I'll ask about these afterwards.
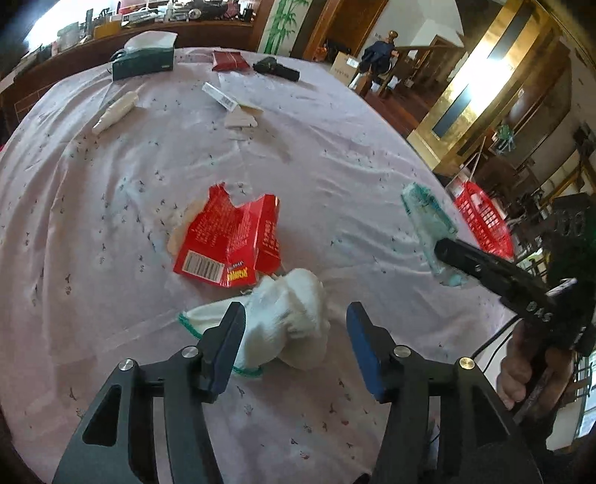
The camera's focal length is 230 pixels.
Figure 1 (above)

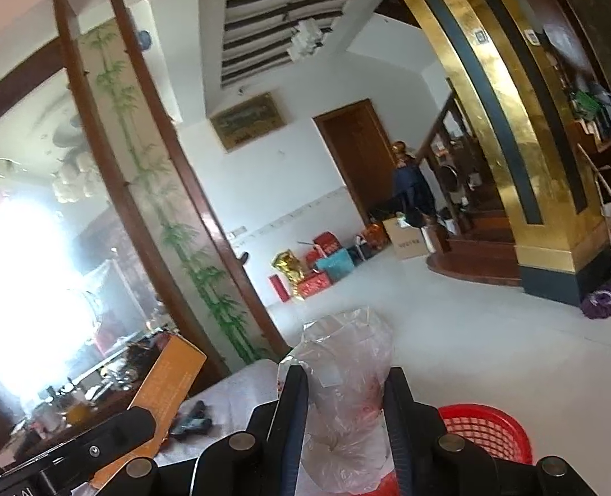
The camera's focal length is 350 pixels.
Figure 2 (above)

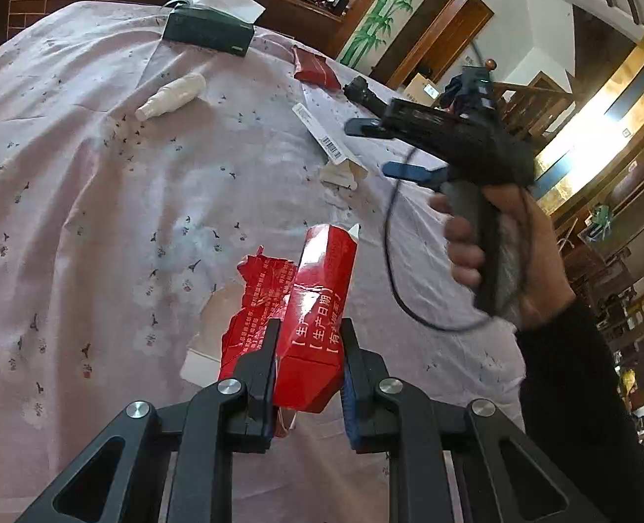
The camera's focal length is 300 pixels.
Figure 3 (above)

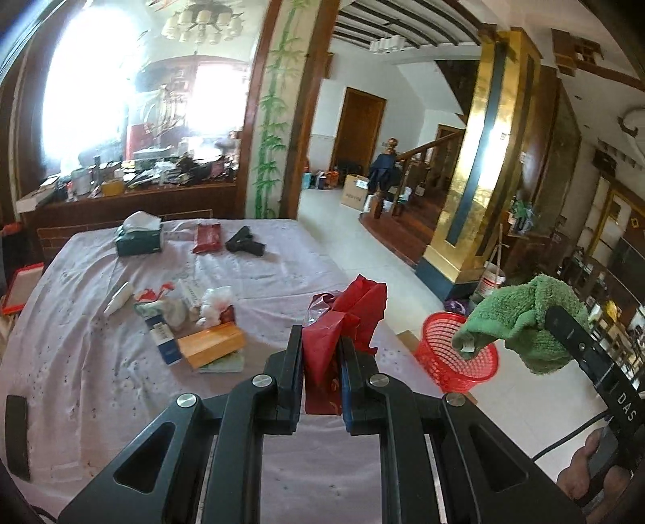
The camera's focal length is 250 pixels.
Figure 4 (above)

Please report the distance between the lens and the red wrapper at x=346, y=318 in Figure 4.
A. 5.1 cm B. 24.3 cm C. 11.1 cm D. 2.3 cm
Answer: C
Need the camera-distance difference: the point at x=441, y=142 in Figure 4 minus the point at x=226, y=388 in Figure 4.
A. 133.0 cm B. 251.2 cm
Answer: B
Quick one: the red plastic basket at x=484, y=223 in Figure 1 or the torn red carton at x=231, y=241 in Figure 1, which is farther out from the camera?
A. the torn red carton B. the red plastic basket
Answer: B
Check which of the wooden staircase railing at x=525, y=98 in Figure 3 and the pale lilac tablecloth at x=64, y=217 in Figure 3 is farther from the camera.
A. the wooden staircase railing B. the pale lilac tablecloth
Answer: A
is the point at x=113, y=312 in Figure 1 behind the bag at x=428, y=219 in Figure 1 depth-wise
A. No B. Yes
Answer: A
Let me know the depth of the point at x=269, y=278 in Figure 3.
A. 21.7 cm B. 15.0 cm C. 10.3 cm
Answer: B
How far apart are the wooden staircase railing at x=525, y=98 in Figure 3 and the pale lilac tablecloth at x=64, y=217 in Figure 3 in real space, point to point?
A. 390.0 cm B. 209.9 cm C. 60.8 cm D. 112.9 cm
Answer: A
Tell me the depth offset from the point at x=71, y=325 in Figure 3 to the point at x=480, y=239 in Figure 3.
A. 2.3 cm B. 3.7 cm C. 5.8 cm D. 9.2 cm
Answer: D
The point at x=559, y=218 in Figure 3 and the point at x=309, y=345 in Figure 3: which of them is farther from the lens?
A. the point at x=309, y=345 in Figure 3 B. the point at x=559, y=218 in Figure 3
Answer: B
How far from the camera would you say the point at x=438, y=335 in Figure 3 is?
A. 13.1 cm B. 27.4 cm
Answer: B
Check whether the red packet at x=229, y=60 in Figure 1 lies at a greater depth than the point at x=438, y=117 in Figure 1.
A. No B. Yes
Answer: A
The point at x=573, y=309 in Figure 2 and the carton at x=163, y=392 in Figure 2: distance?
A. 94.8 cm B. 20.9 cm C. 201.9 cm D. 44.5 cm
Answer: C
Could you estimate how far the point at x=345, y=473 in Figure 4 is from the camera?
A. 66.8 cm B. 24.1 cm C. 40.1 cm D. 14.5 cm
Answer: B
